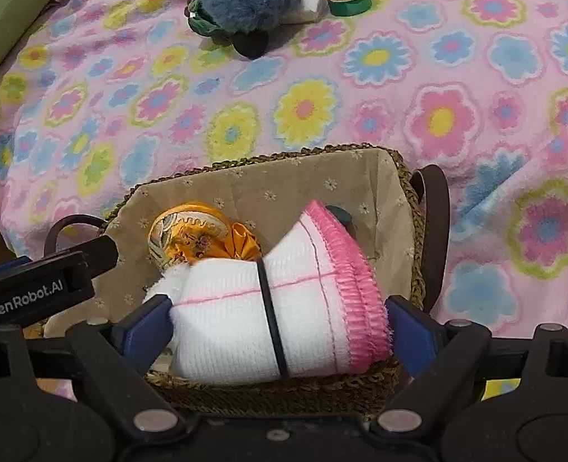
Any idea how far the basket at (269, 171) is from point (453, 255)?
about 152 mm
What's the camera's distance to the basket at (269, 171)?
about 322 mm
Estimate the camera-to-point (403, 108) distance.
about 304 mm
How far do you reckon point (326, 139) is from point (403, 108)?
about 66 mm
